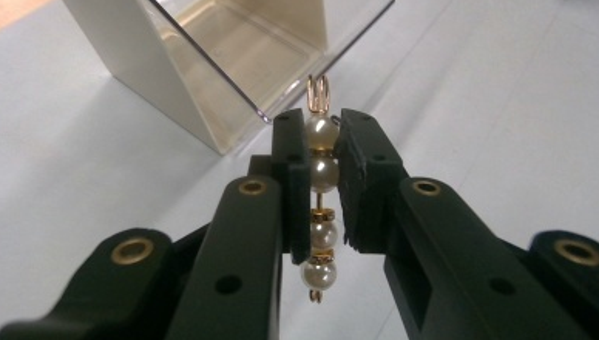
What's the depth of pixel (298, 91) in this frame? In centimeters, please.
Depth: 27.3cm.
Please report the distance between the lens and pixel (565, 254). In centimeters, please.
Around 6.2cm.
What's the straight distance from pixel (298, 91) over to pixel (565, 254)? In centimeters, please.
I get 23.1cm.
Are the camera and pixel (517, 144) separated by more than 20cm?
yes
depth of pixel (31, 139)
In centimeters, please.
Pixel (31, 139) sits about 24.3cm away.
What's the distance from my viewpoint to pixel (590, 226)? In centimeters, please.
Close to 23.2cm.
Straight-line distance, pixel (159, 176) to pixel (517, 144)? In centimeters, please.
27.1cm or so.
